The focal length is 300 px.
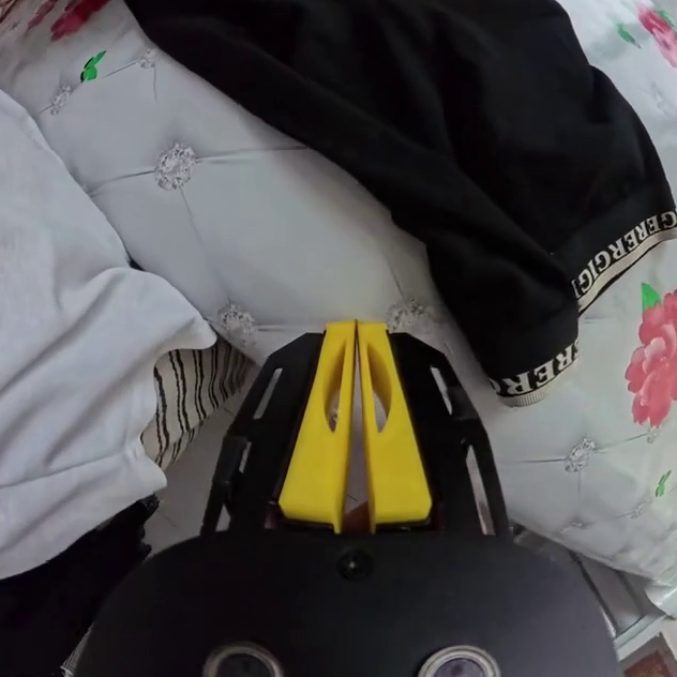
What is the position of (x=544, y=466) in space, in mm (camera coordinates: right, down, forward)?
(181, 114, 214)

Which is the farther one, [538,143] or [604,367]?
[604,367]

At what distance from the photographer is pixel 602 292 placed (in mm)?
182

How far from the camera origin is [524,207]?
0.535ft

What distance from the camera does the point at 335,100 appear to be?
0.497 ft

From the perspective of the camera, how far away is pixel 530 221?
16.5 cm

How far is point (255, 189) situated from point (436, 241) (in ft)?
0.40

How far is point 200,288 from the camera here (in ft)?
0.67

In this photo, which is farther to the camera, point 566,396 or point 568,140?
point 566,396

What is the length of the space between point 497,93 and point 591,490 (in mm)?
365

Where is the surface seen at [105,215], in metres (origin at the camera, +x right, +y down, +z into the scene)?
(-0.190, -0.098, 0.189)

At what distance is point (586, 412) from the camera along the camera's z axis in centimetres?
20.3

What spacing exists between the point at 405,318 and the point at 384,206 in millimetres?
75

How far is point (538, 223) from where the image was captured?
0.540 feet

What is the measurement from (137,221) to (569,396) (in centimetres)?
37.0

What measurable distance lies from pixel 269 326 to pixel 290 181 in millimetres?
100

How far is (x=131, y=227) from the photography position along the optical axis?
19.0cm

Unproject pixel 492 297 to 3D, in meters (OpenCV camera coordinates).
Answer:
(0.092, -0.024, 0.165)

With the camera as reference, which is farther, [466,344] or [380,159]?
[466,344]

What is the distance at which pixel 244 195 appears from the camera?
183mm

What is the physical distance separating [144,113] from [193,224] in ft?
0.38
